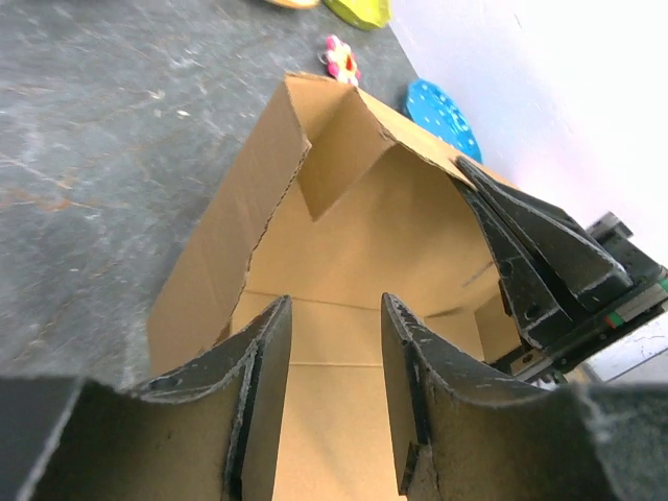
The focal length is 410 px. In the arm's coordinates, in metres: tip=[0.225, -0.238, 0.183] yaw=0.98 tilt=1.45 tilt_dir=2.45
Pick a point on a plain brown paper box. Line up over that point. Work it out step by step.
Plain brown paper box: at (374, 219)
Spot straight below the gripper: (168, 385)
Error right in the image ≈ 0.093 m
Error up in the image ≈ 0.118 m
Image right, in the arm's axes = (cos(yaw), sin(yaw)) = (cos(0.98), sin(0.98)) = (0.557, 0.830)
Image up, in the arm's axes = (-sin(yaw), cos(yaw)) = (-0.830, 0.557)
Move = error right × image right + error up × image up = 0.093 × (0.557, 0.830) + 0.118 × (-0.830, 0.557) = (-0.046, 0.143) m
Target = tip + move = (0.225, -0.238) + (-0.046, 0.143) = (0.179, -0.095) m
Length of the move = √((-0.046)² + 0.143²) = 0.150 m
Lined up before moving (within 0.02 m)? 0.150 ≥ 0.02, so no
